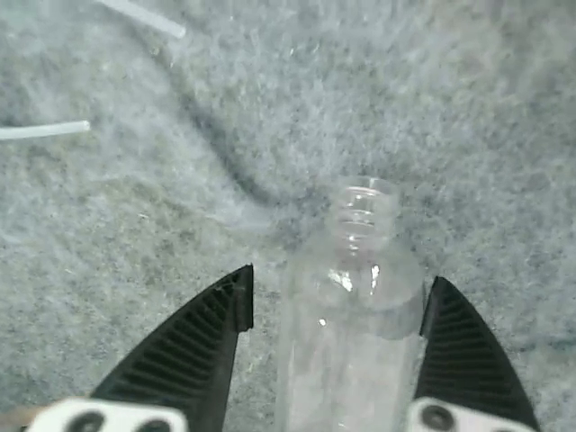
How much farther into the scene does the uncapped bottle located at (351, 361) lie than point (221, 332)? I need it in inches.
Around 1.6 inches.
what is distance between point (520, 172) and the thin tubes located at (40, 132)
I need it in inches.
Around 6.0 inches.
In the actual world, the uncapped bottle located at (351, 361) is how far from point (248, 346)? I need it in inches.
Around 1.6 inches.
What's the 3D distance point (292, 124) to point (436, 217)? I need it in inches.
Around 2.3 inches.
